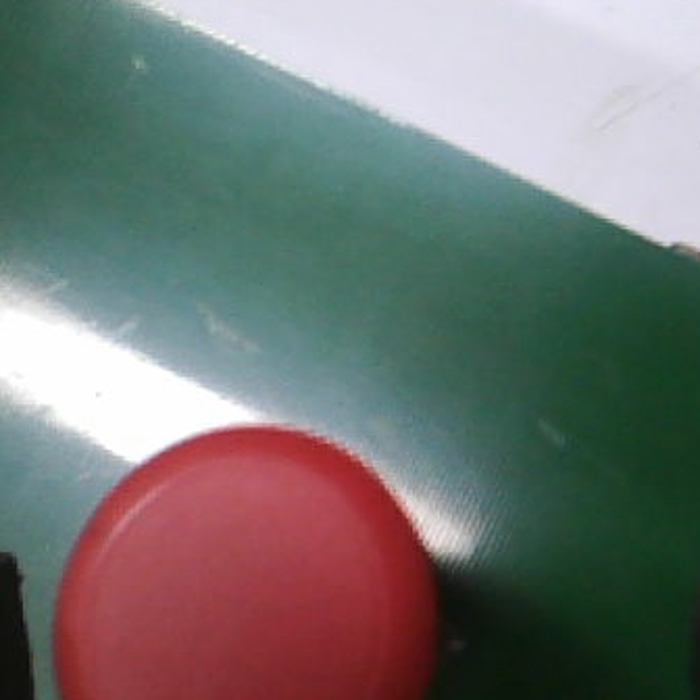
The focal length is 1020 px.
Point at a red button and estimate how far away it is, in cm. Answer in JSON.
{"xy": [248, 630], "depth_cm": 10.2}
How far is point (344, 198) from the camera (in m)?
0.191
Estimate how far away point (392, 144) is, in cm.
19.3
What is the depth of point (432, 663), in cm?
10.5
